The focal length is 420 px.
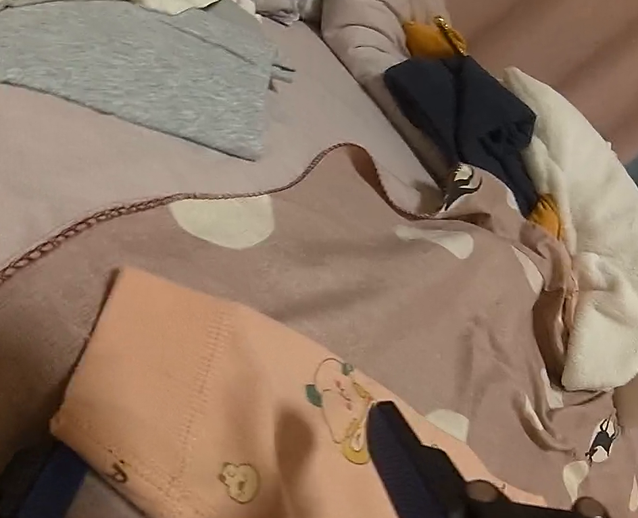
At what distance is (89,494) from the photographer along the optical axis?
80mm

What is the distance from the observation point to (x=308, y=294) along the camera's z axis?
0.189 m

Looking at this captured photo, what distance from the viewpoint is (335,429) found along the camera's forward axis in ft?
0.493

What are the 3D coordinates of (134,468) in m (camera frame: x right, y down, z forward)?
(-0.046, 0.054, 0.089)

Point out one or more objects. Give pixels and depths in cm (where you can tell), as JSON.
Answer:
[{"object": "pink sleeve", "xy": [224, 397], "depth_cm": 12.4}, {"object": "white plush garment", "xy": [607, 276]}]

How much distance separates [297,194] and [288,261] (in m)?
0.060

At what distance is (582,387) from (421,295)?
383mm

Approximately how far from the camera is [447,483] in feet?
0.252

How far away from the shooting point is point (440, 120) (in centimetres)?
47.2

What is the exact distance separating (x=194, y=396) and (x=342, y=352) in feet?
0.262

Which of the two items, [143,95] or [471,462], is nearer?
[143,95]

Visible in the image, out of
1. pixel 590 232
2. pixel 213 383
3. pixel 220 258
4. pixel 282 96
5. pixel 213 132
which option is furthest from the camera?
pixel 590 232

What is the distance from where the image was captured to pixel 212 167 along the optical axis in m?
0.198

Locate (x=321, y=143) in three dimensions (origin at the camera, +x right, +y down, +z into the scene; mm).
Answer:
(4, -89, 315)

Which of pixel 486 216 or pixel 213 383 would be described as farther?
pixel 486 216

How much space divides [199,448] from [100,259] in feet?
0.223

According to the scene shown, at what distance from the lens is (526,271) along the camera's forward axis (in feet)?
1.358

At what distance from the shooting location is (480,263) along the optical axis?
0.334m
